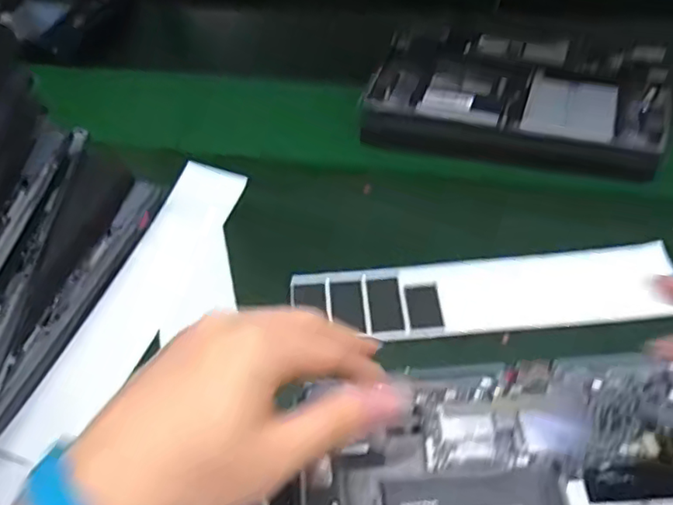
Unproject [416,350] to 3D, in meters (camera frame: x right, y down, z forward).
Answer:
(0.053, 0.065, 0.402)

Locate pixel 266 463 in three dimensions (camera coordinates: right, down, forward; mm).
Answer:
(-27, 80, 231)

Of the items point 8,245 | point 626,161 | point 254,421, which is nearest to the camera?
point 254,421

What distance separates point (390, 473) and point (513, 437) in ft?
0.238

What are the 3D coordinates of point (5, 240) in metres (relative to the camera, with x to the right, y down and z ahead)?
(-0.216, -0.008, 0.390)

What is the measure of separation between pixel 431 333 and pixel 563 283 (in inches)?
3.91

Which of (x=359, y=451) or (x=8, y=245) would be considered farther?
(x=8, y=245)

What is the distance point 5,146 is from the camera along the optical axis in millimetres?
391

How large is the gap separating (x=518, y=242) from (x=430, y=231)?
0.067m

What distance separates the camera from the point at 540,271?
1.448ft

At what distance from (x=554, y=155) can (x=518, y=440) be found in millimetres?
257

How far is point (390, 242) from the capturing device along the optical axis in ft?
1.578

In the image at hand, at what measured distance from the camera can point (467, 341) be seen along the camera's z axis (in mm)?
417

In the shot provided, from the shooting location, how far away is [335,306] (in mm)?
434

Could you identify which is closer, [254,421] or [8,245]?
[254,421]

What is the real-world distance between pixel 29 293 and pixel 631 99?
0.507 meters

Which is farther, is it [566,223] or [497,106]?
[497,106]

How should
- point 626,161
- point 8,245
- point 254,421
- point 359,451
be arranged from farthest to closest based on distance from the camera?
point 626,161 > point 8,245 > point 359,451 > point 254,421

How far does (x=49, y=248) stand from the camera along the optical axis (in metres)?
0.425

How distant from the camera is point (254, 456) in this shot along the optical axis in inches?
9.02

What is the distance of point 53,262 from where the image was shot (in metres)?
0.426

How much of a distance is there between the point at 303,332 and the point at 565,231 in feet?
0.943

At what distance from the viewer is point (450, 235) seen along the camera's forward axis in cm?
47.6
